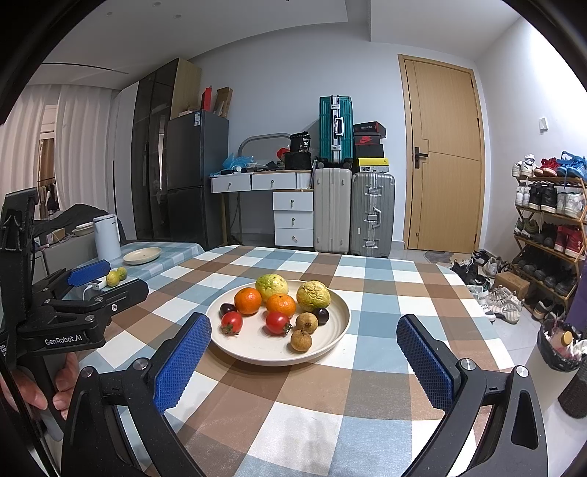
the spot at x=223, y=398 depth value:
18 centimeters
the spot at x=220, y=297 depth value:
32 centimeters
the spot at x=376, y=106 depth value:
189 centimeters
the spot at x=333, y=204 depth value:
178 centimeters
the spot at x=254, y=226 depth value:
246 centimeters
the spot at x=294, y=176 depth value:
181 centimeters
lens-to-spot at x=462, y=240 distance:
211 centimeters
